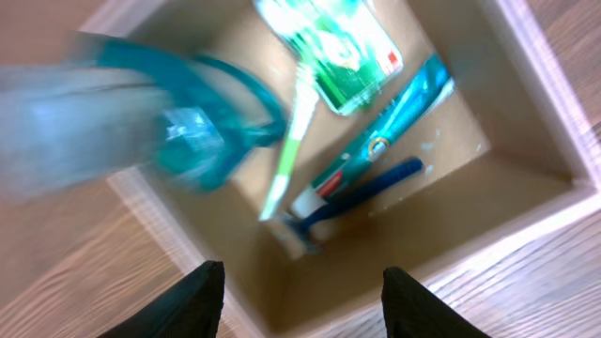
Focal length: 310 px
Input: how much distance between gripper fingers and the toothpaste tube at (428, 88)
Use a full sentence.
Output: From the fingertips, the distance to the toothpaste tube at (428, 88) comes to 173 millimeters.
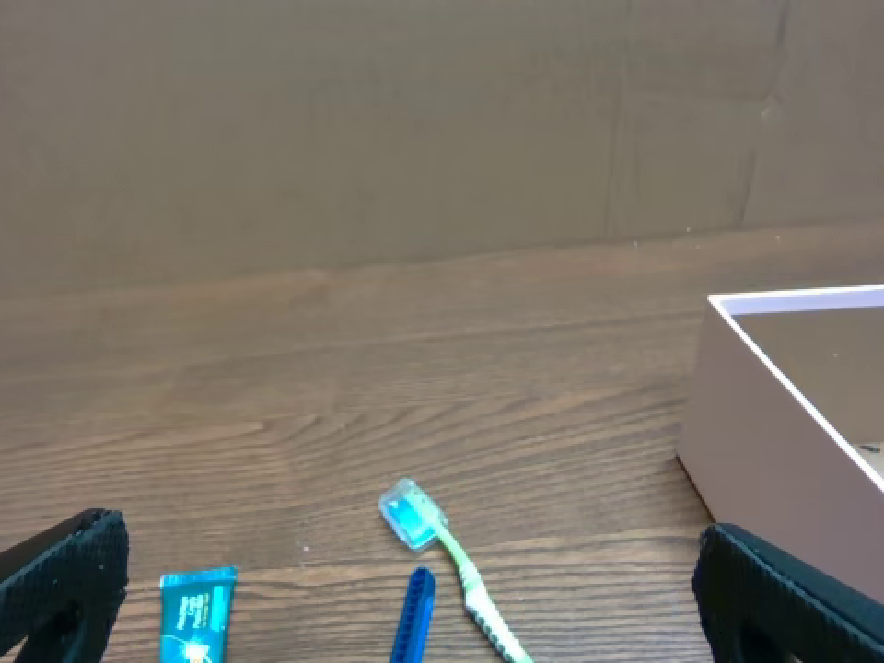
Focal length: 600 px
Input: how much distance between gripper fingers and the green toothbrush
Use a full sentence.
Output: From the fingertips, the distance to the green toothbrush comes to 217 millimeters.
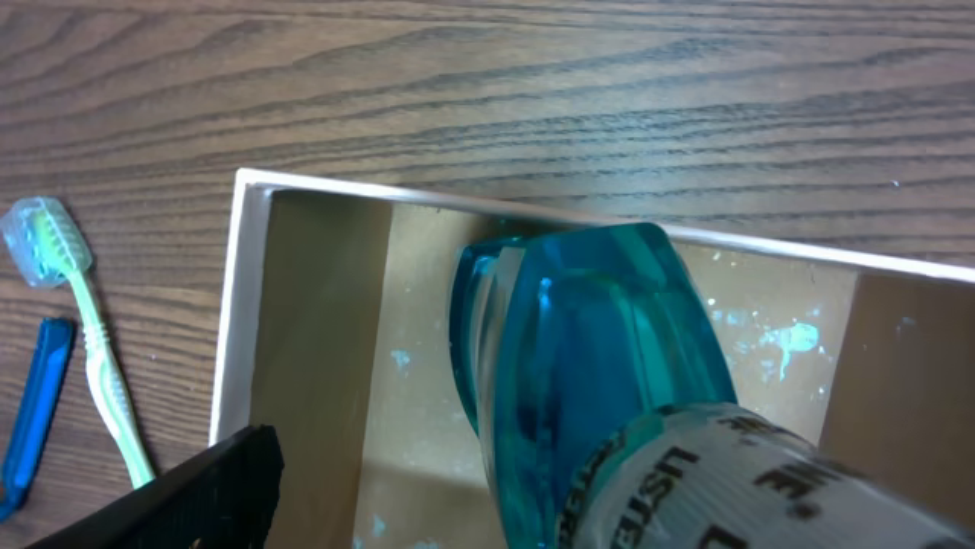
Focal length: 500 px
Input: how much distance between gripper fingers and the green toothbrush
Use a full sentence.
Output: From the fingertips, the distance to the green toothbrush comes to 232 millimeters.
